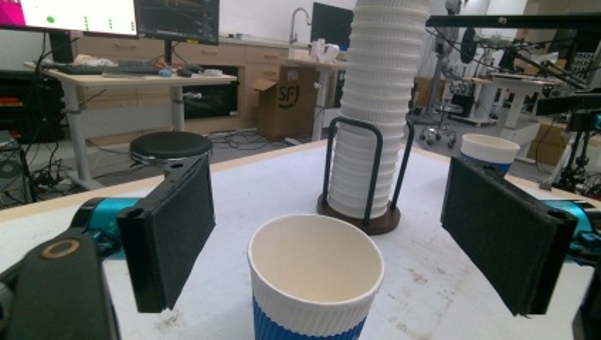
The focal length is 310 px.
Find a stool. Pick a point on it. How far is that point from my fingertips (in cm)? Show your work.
Where the fingertips would meet: pixel (329, 187), depth ≈ 11.2 cm
Stool: pixel (162, 148), depth ≈ 117.0 cm
Ahead = object depth − fingertip depth = 117.0 − 11.2 = 105.8 cm
Right of the fingertips ≈ -53.5 cm
Down from the fingertips ≈ -8.5 cm
Distance = √(ahead² + right² + down²) = √(105.8² + (-53.5)² + (-8.5)²) = 118.9 cm
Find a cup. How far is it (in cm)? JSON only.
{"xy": [316, 261], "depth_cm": 20.4}
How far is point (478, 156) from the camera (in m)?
0.454
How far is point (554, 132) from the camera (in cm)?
280.6
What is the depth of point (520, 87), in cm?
143.1
